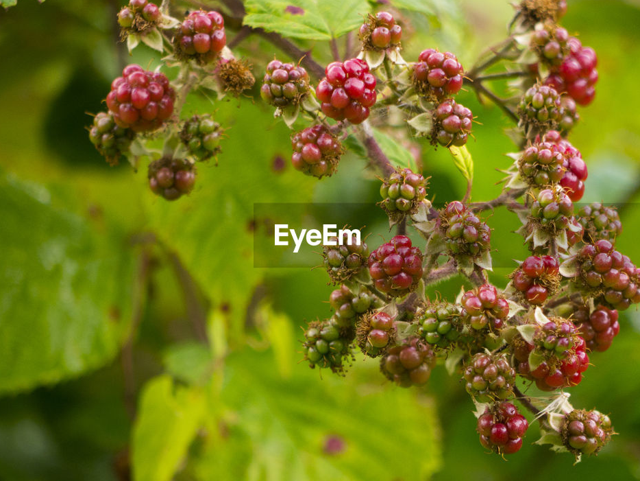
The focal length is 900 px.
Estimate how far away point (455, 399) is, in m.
0.351
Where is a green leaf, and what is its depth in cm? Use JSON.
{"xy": [162, 439], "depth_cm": 26.2}
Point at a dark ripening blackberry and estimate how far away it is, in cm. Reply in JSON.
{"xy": [609, 276], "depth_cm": 17.7}
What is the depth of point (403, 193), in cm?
17.4
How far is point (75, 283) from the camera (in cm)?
30.4
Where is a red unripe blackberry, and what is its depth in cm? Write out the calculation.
Pixel: (553, 355)
Edge pixels: (516, 368), (585, 345)
Apparent size = √((585 - 516)² + (368 - 345)²) = 73 px
Real size ≈ 1.4 cm
Depth = focal length · real size / apparent size = 900 · 1.4 / 73 = 17.3 cm
